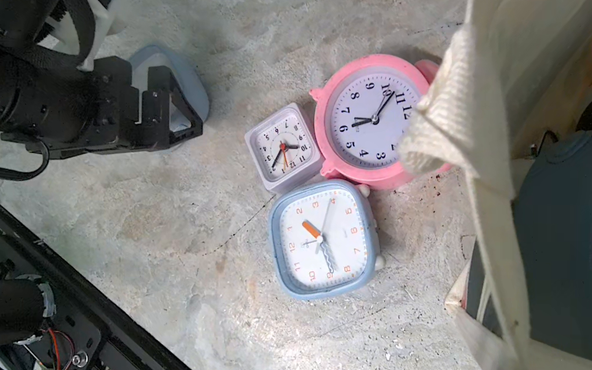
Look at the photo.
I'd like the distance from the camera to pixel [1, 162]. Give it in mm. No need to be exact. 546 mm
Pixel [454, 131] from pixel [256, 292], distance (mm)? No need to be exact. 318 mm
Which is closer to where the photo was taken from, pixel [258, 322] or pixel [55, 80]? pixel [55, 80]
